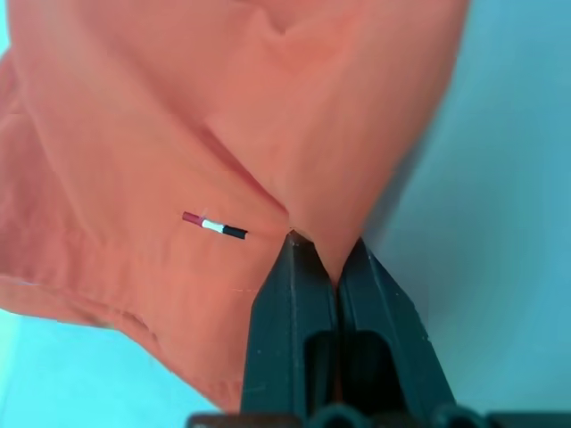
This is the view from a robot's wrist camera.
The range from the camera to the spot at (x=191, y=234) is 11 centimeters.
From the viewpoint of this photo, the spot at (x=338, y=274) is 7 centimeters away.
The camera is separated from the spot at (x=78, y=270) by 14 centimeters.
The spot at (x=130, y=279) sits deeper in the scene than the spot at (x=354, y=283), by 6 centimeters.
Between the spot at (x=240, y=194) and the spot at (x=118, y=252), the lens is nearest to the spot at (x=240, y=194).
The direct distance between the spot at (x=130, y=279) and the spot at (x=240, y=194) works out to 6 centimeters.
